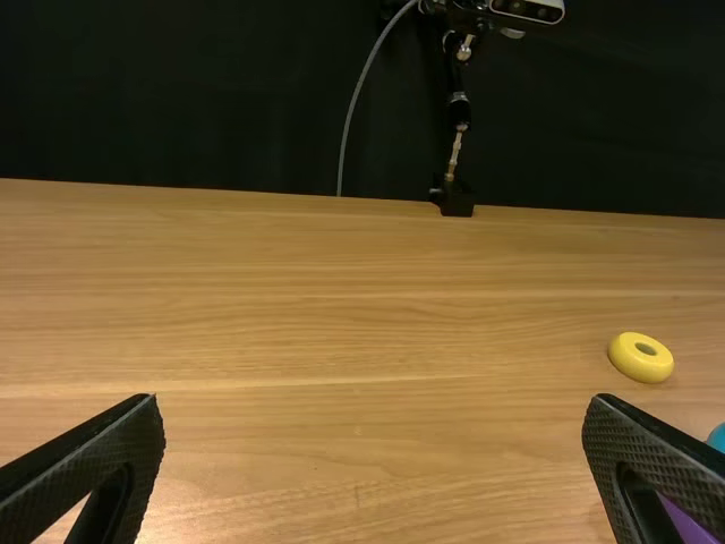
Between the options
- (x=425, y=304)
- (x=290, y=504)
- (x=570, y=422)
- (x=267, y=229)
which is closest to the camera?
(x=290, y=504)

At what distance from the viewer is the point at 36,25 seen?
523mm

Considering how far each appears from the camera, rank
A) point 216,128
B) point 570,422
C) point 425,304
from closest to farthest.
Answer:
point 570,422, point 425,304, point 216,128

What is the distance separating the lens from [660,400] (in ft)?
1.14

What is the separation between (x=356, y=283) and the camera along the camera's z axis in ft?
1.42

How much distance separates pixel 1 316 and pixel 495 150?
658mm

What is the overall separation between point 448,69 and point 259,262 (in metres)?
0.39

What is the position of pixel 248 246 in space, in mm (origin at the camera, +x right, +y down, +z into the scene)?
(-124, -25, 467)

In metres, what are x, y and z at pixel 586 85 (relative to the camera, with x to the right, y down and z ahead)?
(0.343, -0.287, 0.684)

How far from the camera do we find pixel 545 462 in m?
0.28

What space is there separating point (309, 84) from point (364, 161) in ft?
0.43

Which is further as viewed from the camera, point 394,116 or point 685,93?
point 685,93

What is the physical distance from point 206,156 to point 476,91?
408 mm

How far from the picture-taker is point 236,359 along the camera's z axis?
323 mm

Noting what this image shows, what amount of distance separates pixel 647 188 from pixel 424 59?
0.48 metres

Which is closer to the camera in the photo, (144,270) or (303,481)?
(303,481)

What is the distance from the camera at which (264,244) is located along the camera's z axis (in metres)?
0.48

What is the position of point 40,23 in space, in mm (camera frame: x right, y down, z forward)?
(-387, -293, 522)

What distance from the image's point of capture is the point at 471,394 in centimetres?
32.6

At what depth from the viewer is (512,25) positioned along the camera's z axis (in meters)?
0.46

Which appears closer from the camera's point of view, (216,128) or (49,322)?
(49,322)

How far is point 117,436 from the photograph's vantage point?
0.07m

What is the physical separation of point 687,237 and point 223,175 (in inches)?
27.81
